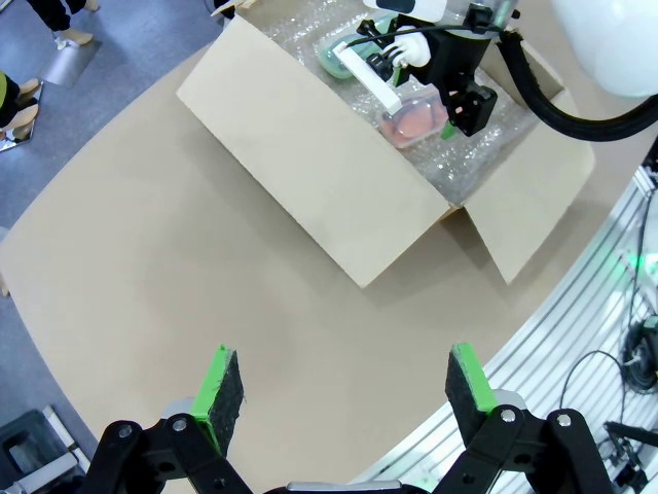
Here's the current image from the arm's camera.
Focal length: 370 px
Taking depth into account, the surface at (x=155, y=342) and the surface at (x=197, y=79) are 13.1in apart.
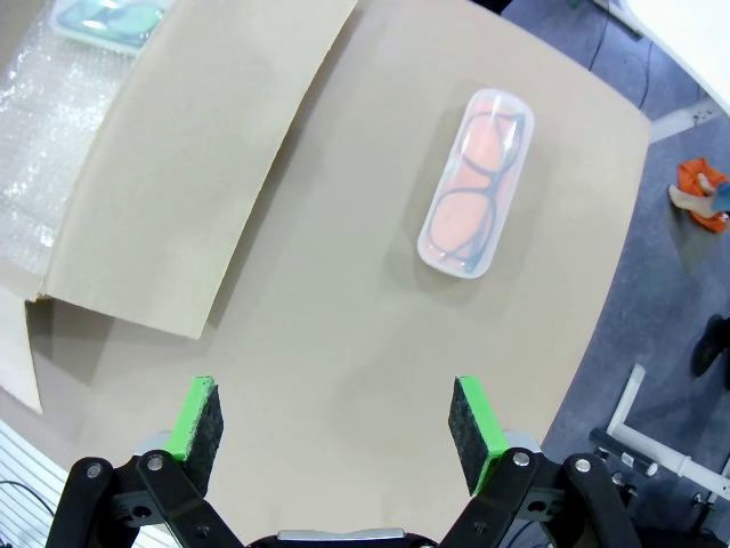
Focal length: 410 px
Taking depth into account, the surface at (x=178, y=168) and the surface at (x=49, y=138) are 7.7in apart.
